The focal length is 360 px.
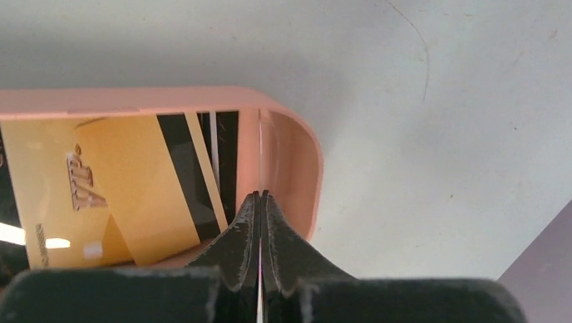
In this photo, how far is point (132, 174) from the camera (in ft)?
0.545

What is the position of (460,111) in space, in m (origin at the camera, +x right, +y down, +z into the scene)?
(0.121, -0.035, 0.256)

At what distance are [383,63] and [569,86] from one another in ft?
0.586

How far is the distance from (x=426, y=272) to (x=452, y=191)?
0.082 metres

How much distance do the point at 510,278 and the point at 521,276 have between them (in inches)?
0.77

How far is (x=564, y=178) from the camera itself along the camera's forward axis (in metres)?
0.341

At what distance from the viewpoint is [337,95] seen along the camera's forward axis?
212mm

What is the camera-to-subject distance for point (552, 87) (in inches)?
11.12

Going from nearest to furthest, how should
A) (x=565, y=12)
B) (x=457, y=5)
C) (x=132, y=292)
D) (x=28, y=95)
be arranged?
1. (x=132, y=292)
2. (x=28, y=95)
3. (x=457, y=5)
4. (x=565, y=12)

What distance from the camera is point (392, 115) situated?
0.235 m

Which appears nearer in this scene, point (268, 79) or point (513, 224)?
point (268, 79)

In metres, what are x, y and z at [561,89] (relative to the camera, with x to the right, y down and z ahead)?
(0.212, -0.056, 0.287)

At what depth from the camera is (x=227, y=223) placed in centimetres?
20.7

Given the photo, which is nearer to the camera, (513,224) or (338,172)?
(338,172)

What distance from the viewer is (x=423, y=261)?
0.314 metres

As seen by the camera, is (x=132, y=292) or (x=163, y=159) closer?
(x=132, y=292)

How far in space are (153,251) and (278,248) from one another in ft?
0.409

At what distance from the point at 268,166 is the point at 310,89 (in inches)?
1.95

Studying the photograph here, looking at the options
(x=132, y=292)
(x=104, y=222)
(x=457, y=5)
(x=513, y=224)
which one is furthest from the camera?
(x=513, y=224)

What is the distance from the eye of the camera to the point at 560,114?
0.300 m

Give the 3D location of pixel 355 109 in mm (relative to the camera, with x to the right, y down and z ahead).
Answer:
(42, -32, 221)

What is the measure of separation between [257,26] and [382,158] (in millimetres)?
123

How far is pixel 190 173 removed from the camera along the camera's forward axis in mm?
180
